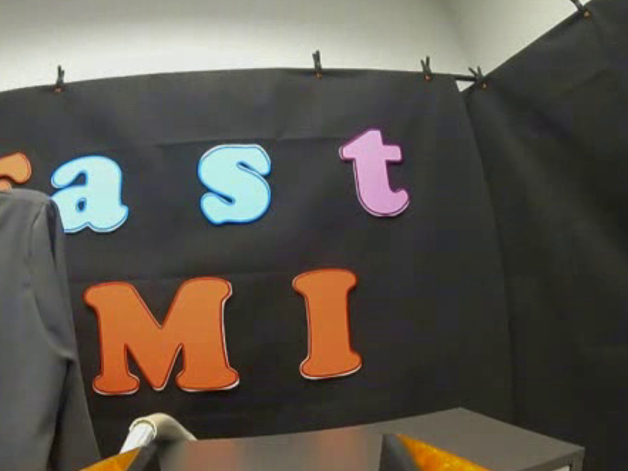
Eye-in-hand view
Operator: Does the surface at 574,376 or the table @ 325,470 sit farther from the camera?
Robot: The surface at 574,376 is farther.
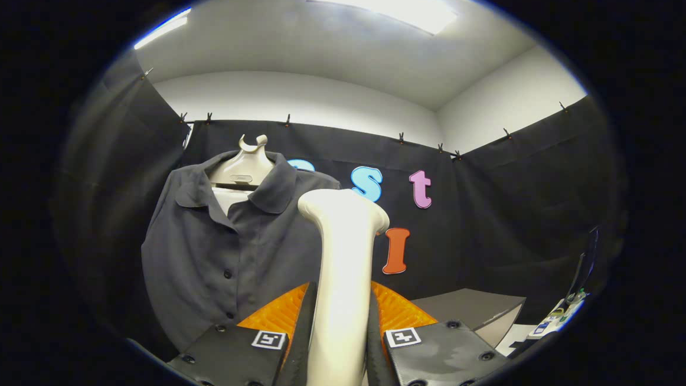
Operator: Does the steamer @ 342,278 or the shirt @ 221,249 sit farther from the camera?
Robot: The shirt is farther.
